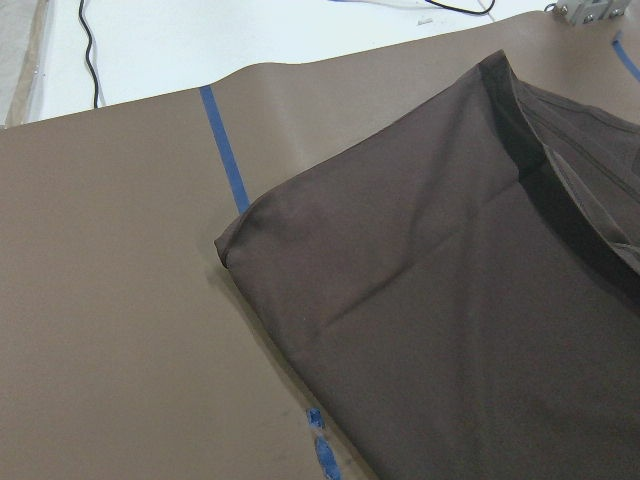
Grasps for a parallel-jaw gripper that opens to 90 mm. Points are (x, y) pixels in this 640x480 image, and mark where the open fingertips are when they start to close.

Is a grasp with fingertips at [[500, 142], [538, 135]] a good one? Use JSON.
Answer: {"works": true}

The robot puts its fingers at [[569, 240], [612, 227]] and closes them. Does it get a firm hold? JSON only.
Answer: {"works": false, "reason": "off_balance"}

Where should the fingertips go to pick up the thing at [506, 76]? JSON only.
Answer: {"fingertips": [[485, 124], [528, 110]]}

